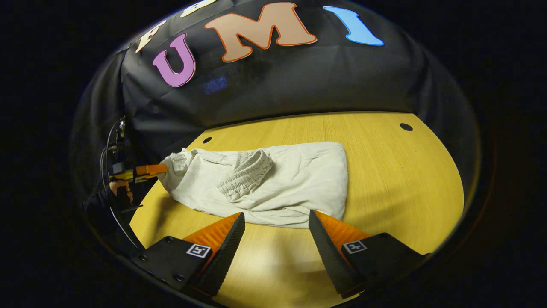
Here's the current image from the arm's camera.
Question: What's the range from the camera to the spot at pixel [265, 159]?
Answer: 29.6 cm

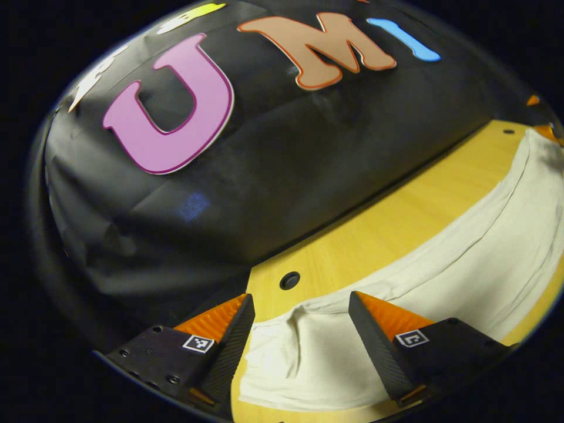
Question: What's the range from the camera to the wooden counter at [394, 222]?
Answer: 32.4 cm

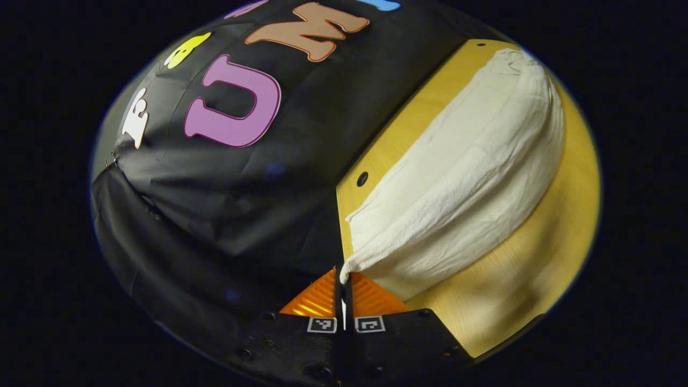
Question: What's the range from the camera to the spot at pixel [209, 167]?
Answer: 42.1 cm

